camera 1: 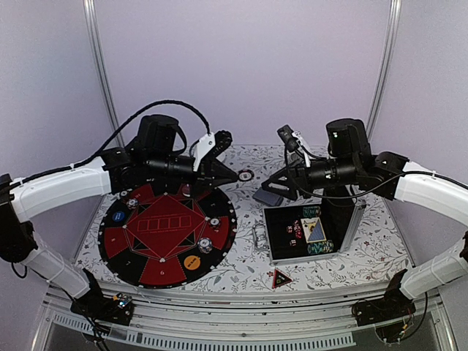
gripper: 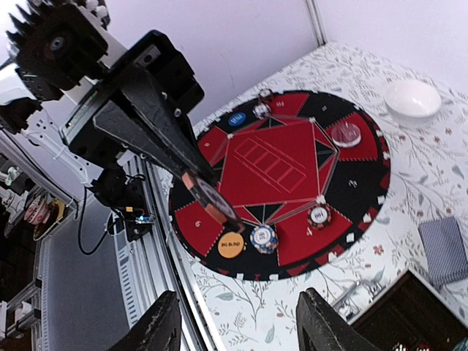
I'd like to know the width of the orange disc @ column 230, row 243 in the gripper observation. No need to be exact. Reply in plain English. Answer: Looks like 5 cm.
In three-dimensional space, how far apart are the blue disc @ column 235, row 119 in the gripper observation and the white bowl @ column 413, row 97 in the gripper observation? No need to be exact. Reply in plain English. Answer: Straight line: 44 cm.
